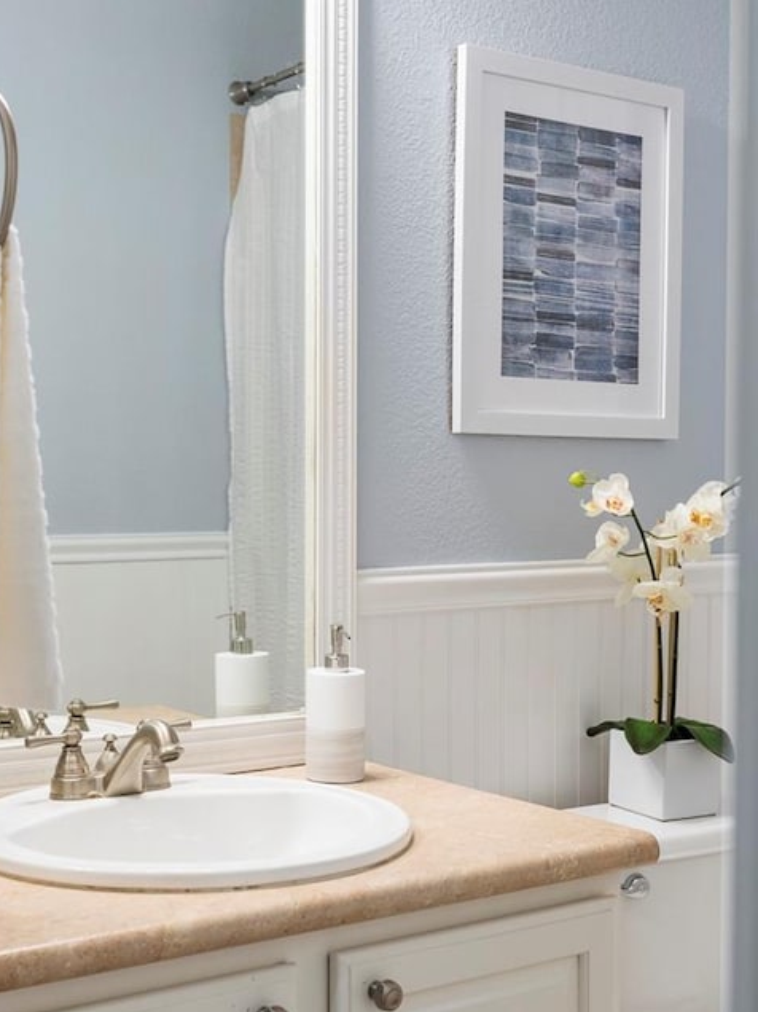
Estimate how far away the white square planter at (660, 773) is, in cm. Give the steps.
Endpoints: (608, 776), (723, 776)
Physical size ≈ 17.6 cm
Size in the image = 723 - 608 = 115 px
Focal length ≈ 1370 px
Distance from the camera = focal length * physical size / size in the image = 1370 * 17.6 / 115 = 209.7 cm
